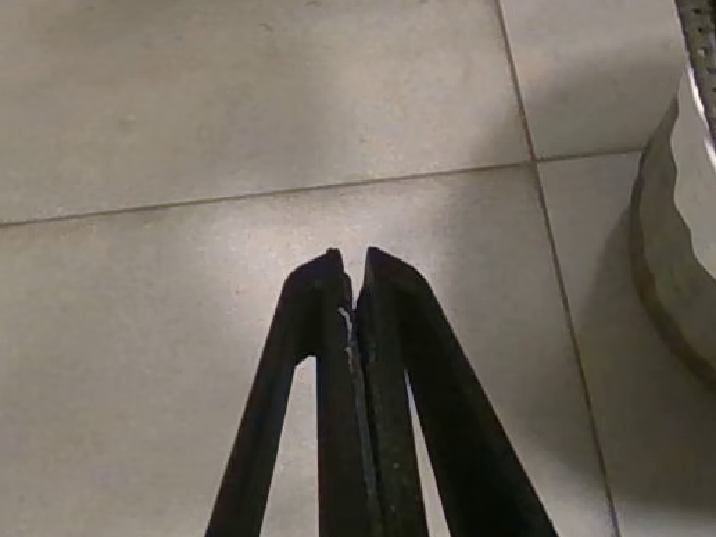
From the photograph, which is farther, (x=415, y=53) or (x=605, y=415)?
(x=415, y=53)

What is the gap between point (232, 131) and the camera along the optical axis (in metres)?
0.768

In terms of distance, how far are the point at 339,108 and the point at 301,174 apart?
6.9 cm

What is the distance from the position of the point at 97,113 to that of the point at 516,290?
0.381 metres

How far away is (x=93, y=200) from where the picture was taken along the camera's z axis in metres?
0.740

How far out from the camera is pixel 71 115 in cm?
76.9

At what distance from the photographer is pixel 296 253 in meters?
0.728

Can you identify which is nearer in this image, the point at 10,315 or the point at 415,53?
the point at 10,315

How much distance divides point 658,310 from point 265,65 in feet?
1.246

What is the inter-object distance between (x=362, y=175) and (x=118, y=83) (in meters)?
0.228

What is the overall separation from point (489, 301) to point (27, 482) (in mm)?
379

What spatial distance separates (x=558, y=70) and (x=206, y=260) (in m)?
0.342

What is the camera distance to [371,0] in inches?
32.39

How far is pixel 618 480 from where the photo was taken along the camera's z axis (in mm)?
673

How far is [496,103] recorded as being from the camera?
0.788 meters

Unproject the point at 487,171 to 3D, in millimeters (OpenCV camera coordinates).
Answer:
(106, -80, 763)

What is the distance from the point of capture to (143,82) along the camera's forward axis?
30.87 inches

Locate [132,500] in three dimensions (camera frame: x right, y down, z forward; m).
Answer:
(-0.165, 0.170, 0.651)

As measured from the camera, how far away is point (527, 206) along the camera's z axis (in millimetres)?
753

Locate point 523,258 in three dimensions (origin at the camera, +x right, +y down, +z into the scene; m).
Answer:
(0.131, -0.008, 0.735)
